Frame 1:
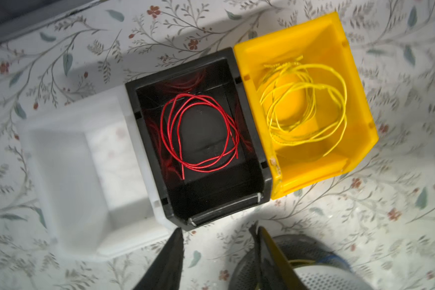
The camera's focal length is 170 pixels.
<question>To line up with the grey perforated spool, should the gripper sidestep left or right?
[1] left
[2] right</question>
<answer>[2]</answer>
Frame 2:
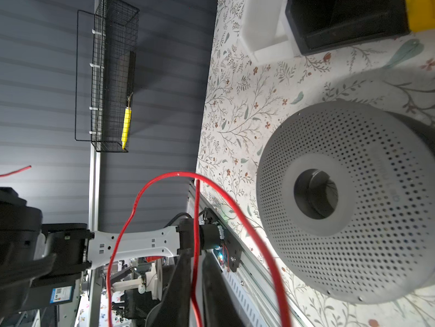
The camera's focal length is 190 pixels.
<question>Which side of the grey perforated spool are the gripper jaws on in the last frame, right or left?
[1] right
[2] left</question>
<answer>[2]</answer>
